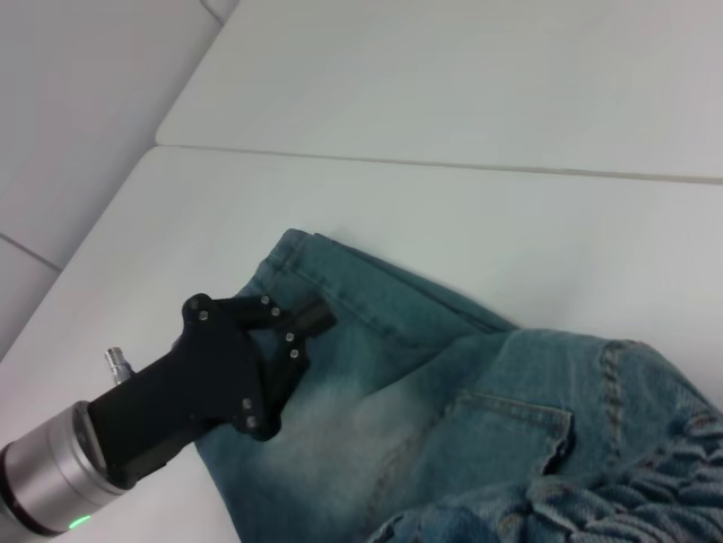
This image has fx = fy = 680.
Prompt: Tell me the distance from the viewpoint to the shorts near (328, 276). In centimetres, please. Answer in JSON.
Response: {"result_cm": 54.1}

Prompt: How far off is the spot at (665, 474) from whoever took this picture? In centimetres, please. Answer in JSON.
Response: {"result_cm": 30.0}

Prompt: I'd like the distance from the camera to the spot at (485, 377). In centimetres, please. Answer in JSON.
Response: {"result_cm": 39.7}

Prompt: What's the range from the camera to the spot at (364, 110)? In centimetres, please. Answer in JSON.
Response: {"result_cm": 64.1}

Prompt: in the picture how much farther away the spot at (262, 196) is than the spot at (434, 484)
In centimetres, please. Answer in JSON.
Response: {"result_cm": 27.8}

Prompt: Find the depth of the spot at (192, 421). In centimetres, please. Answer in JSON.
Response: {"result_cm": 35.3}

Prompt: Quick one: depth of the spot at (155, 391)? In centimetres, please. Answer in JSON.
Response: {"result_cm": 35.9}

